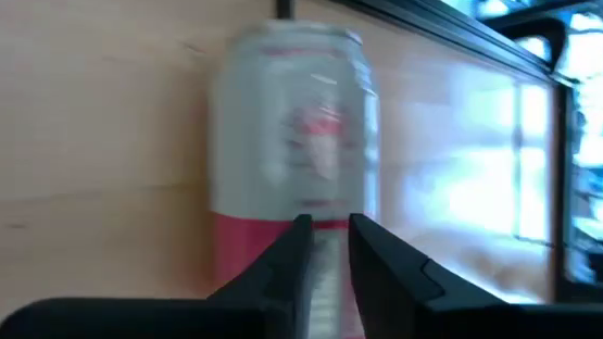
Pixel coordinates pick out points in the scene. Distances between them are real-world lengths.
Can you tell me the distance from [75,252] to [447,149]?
289 mm

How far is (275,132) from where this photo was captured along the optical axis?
0.123 m

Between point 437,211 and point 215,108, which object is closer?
point 215,108

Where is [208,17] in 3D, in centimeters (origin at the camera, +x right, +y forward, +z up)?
(-4.1, 15.2, 6.6)

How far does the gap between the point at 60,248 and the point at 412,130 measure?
235 mm

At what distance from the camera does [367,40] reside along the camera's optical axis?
0.754 ft

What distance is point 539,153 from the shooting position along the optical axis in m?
0.527

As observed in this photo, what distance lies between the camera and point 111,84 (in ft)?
0.416

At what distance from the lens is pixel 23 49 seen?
10.9 cm

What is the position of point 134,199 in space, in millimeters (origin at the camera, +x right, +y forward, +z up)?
(-64, 134, -11)

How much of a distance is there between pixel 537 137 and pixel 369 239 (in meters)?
0.544

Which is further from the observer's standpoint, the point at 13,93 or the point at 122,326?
the point at 13,93

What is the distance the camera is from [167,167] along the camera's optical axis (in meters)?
0.142

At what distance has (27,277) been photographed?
0.112m

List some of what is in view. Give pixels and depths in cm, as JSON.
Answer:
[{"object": "white-and-pink can", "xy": [293, 153], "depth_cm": 12.3}]

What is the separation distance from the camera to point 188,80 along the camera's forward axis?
0.147m

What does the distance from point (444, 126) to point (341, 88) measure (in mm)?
213

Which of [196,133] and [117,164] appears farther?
[196,133]
